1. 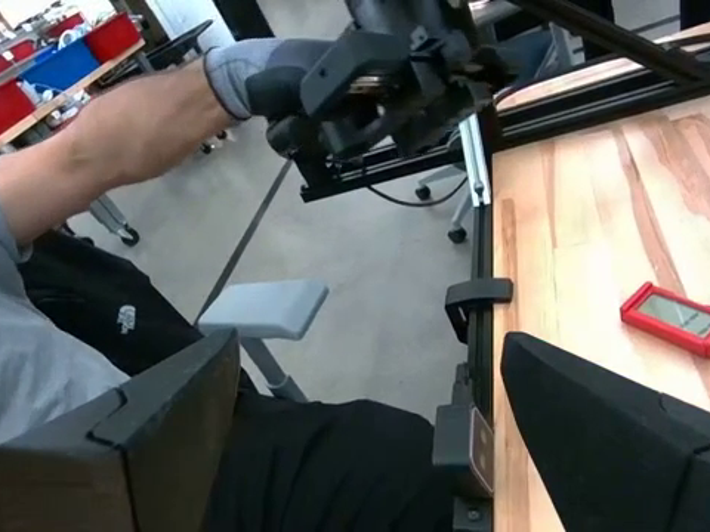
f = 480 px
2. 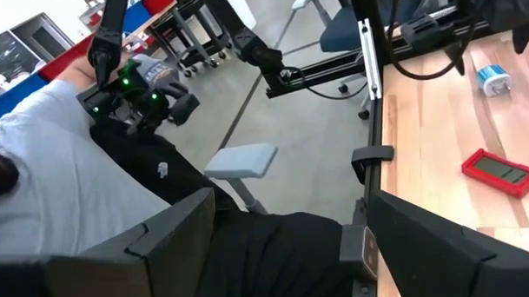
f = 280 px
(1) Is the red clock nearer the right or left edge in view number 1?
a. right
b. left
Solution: a
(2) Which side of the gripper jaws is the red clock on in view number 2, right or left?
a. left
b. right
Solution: b
